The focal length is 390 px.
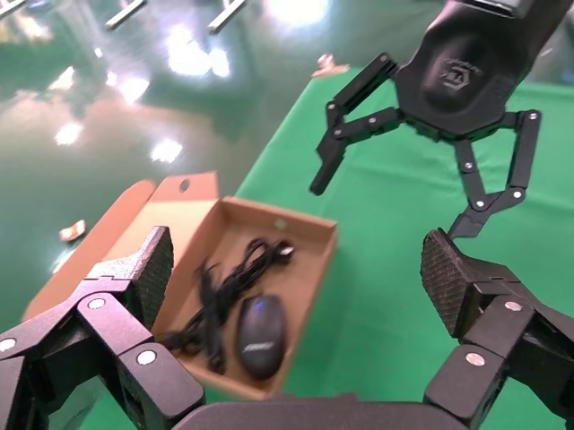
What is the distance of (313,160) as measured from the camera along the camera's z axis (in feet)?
2.19

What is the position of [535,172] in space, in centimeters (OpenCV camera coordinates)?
(37.0, -6.3, 59.1)

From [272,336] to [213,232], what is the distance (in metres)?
0.20

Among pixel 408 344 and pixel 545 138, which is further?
pixel 545 138

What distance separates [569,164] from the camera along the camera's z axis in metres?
0.59

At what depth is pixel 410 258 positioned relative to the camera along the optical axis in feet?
1.74

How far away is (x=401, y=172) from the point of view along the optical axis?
24.64 inches

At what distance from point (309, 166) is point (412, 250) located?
22.4 centimetres

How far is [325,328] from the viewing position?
19.04 inches

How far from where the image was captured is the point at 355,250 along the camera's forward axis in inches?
21.55

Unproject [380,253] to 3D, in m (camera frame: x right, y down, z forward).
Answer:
(0.128, 0.052, 0.540)

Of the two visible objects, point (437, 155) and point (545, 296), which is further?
point (437, 155)

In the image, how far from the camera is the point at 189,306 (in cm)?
52.7

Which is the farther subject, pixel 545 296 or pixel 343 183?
pixel 343 183

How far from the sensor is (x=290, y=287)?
1.710 feet

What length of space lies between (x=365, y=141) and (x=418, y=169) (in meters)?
0.11

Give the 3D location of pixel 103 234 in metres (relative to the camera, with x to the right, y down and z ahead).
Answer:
(-0.309, 0.032, 0.643)

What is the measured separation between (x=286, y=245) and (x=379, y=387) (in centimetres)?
21.7

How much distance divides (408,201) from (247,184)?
0.842 ft

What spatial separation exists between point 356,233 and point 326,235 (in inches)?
2.14

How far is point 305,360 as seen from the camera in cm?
46.1
